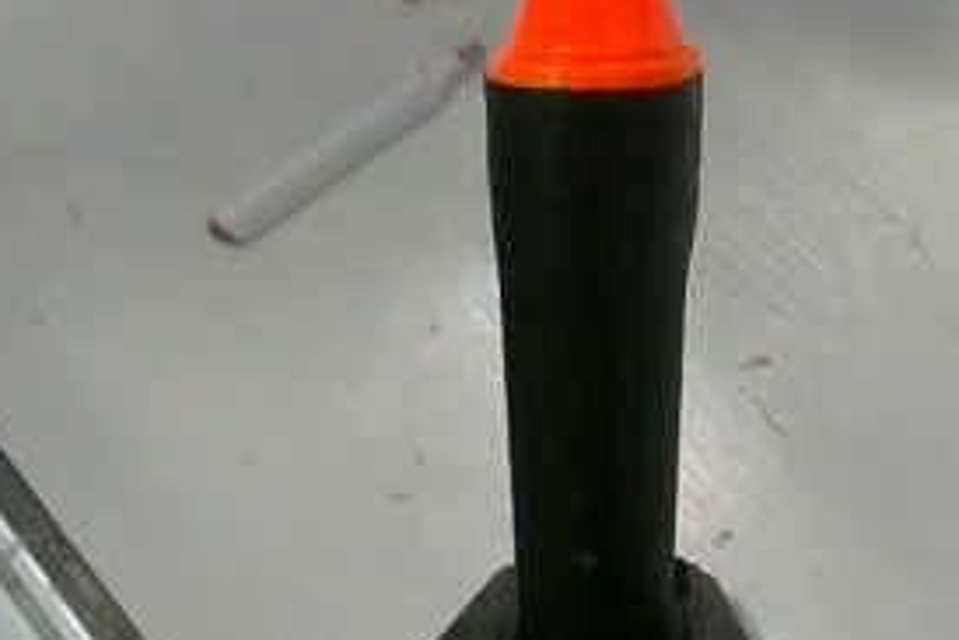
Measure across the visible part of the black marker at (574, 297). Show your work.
Actual size: about 1.4 cm
Opposite edges: (502, 297), (684, 297)
Apparent size = 684 - 502 = 182 px
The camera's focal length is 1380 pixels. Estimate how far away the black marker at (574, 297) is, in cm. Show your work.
Depth = focal length * actual size / apparent size = 1380 * 1.4 / 182 = 10.6 cm
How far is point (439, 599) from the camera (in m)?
0.439
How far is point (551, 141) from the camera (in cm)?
10.2
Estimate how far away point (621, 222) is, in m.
0.104
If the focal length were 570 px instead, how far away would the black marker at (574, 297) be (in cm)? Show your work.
Depth = focal length * actual size / apparent size = 570 * 1.4 / 182 = 4.4 cm
